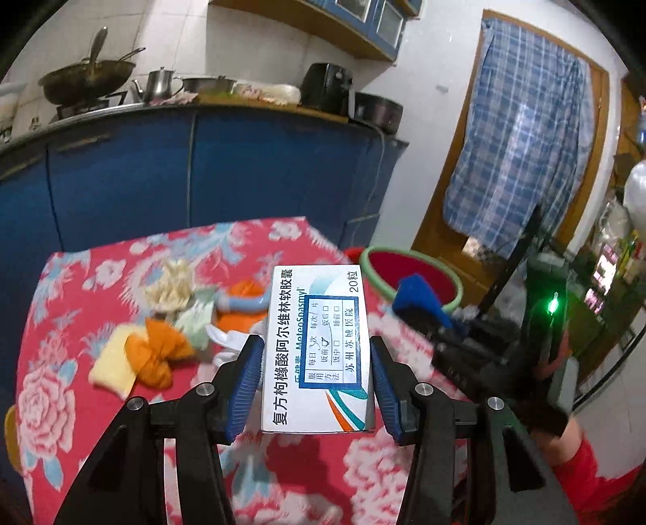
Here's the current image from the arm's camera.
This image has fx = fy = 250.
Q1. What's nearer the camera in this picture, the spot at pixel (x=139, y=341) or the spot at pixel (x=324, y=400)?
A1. the spot at pixel (x=324, y=400)

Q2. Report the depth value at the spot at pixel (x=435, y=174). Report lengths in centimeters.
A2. 124.0 centimetres

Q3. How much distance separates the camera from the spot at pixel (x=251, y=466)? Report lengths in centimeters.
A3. 16.5 centimetres

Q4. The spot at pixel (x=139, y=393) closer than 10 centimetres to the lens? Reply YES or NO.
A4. NO

